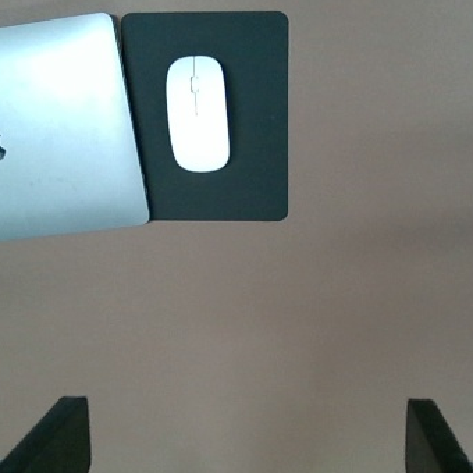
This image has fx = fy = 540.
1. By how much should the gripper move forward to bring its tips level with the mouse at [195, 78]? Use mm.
Around 381 mm.
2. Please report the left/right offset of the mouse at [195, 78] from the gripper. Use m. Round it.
0.07 m left.
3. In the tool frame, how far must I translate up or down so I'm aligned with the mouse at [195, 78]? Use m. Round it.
0.17 m up.
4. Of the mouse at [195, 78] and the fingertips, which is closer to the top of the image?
The mouse at [195, 78].
